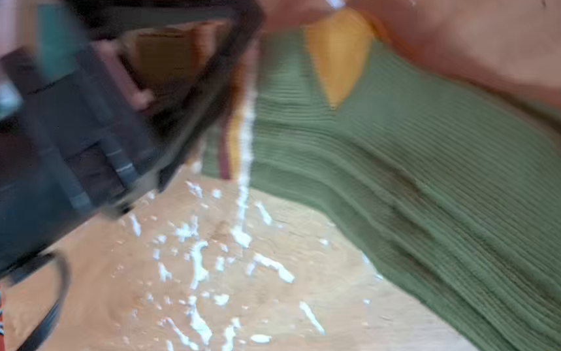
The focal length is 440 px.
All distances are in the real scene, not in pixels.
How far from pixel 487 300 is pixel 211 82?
12.8cm

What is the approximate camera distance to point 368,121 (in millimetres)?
196

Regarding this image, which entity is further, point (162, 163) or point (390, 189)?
point (390, 189)

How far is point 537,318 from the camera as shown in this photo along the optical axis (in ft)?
0.498

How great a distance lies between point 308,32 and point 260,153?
69mm

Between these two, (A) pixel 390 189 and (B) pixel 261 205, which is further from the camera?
(B) pixel 261 205

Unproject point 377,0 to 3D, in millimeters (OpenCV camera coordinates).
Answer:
(44, -76, 198)

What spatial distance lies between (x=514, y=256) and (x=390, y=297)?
6.5 cm

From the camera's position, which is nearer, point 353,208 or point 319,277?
point 353,208

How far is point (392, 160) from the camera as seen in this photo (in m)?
0.190

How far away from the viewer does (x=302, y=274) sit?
245 mm

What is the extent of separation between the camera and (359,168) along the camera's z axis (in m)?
0.201

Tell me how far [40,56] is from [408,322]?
7.15 inches

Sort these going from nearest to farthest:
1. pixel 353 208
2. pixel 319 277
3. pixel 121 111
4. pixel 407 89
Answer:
pixel 121 111 → pixel 407 89 → pixel 353 208 → pixel 319 277

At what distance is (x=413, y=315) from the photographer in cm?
20.0

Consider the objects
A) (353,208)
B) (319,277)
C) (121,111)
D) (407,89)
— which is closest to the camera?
(121,111)

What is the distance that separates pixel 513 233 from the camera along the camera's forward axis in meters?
0.156

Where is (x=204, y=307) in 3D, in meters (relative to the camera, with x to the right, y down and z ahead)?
(-0.054, 0.084, 0.313)

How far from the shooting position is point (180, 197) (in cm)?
32.5

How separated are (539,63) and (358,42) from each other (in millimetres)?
70

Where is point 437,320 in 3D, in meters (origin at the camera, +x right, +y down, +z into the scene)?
(0.066, 0.056, 0.192)

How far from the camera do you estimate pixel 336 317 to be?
0.755ft

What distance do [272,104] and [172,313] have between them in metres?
0.188
